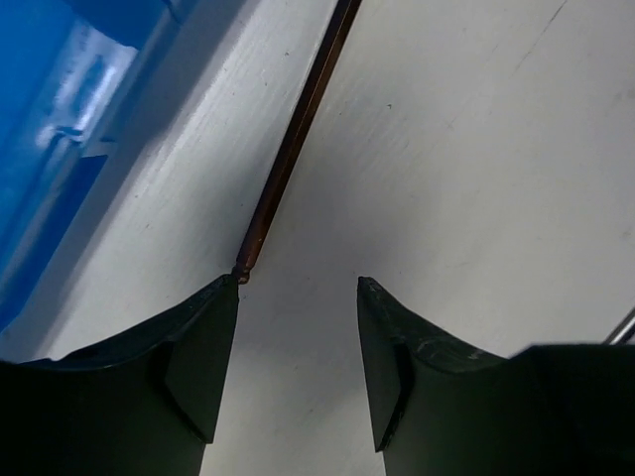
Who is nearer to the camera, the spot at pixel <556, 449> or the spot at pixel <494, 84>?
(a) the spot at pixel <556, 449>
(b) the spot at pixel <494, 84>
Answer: (a) the spot at pixel <556, 449>
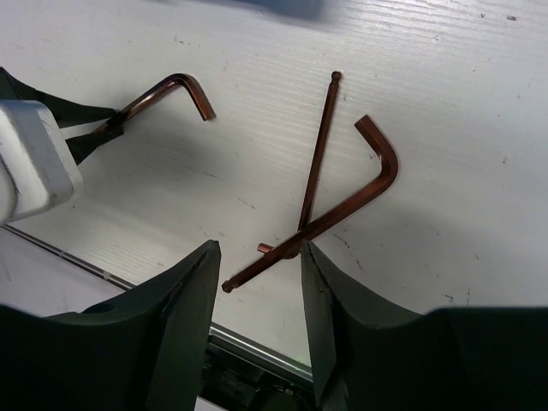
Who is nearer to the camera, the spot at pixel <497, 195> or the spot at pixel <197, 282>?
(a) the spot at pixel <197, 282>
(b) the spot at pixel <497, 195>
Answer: (a) the spot at pixel <197, 282>
